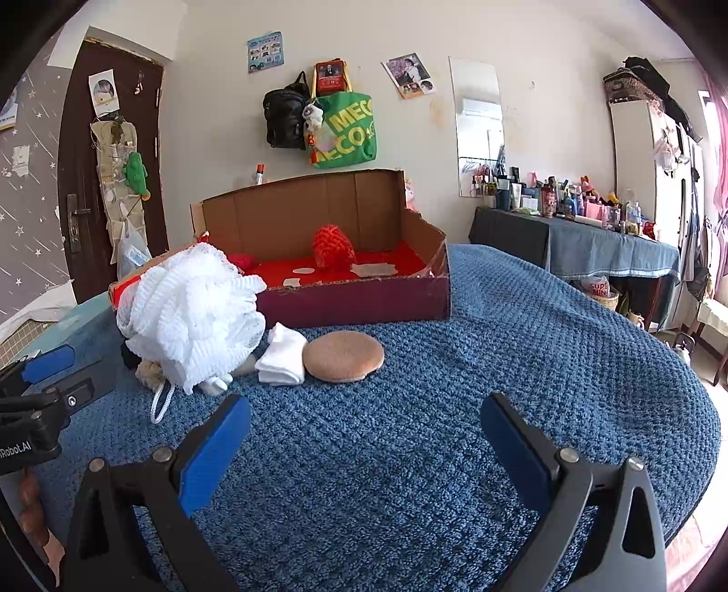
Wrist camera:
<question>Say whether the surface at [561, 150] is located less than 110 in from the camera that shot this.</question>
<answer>Yes</answer>
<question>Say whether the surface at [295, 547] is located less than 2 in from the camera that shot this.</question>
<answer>No</answer>
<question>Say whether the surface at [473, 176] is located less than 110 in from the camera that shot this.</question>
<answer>Yes</answer>
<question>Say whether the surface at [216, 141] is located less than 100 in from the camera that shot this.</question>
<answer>Yes</answer>
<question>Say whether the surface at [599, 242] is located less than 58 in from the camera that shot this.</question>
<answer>Yes</answer>
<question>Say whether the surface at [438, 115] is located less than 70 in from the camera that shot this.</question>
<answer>Yes</answer>
